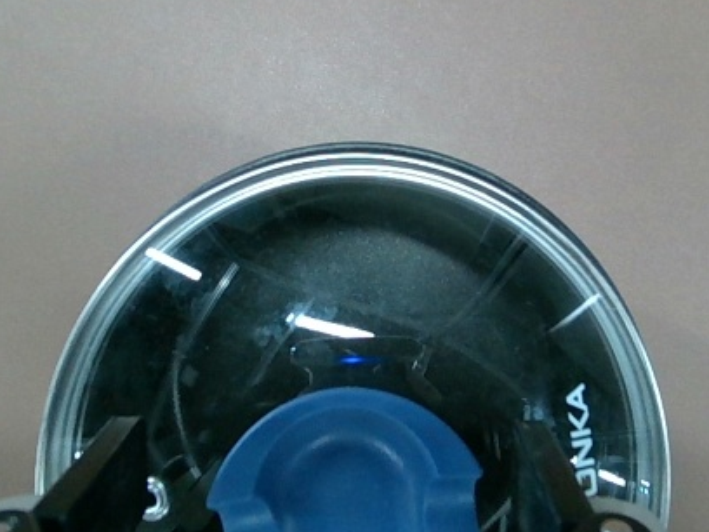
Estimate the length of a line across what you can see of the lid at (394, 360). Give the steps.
Real span: about 16.4 cm
Edge pixels: (55, 382), (639, 345)
Span in the image = sqrt((639 - 55)^2 + (382 - 345)^2) = 585 px
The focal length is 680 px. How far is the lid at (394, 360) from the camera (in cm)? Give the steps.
Depth = focal length * real span / span in the image = 680 * 16.4 / 585 = 19.1 cm
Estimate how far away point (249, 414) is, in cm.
17.9
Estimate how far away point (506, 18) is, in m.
0.28
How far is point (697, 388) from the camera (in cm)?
26.9
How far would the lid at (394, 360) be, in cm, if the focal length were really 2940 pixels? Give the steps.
Depth = focal length * real span / span in the image = 2940 * 16.4 / 585 = 82.4 cm
